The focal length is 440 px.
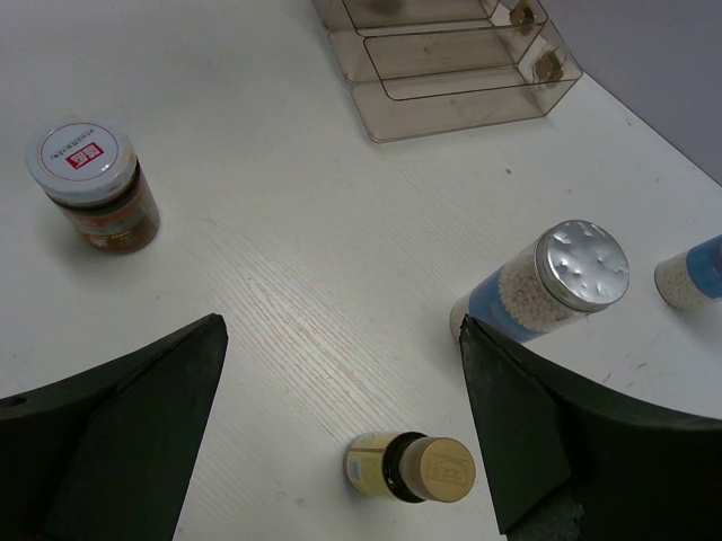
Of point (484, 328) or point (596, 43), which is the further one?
point (596, 43)

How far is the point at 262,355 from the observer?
351 mm

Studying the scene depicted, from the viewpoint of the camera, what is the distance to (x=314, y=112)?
0.451 m

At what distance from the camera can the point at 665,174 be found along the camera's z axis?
53.0cm

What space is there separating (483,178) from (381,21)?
22.8cm

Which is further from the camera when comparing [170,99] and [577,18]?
[577,18]

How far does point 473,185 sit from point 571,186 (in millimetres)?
122

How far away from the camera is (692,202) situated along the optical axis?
52.2 cm

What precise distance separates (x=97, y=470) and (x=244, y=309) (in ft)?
0.942

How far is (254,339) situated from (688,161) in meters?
0.566

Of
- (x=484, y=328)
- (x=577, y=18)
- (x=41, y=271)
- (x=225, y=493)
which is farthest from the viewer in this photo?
(x=577, y=18)

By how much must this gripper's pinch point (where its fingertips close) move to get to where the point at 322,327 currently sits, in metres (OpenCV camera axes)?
(-0.026, 0.025, 0.220)

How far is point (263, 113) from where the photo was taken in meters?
0.437

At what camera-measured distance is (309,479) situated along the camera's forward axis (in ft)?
1.066

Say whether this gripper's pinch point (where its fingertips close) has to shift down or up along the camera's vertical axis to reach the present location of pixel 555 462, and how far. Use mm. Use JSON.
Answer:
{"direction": "down", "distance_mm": 17}

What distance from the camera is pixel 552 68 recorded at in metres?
0.490

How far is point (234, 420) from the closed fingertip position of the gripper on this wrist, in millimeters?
220

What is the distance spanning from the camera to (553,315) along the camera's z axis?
0.279m

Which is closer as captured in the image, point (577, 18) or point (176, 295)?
point (176, 295)

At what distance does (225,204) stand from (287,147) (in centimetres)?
8.7

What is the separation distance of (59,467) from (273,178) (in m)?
0.366

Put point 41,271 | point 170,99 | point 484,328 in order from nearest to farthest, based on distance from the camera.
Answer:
point 484,328, point 41,271, point 170,99

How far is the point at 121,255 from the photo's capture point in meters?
0.356

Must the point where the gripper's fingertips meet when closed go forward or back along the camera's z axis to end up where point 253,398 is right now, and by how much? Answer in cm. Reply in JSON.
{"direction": "forward", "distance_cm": 18.8}

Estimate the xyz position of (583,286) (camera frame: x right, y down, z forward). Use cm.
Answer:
(13.0, 0.6, 25.7)

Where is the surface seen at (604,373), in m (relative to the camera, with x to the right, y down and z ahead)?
(0.228, 0.091, 0.411)

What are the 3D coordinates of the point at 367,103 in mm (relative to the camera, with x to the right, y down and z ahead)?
(6, -178, 449)
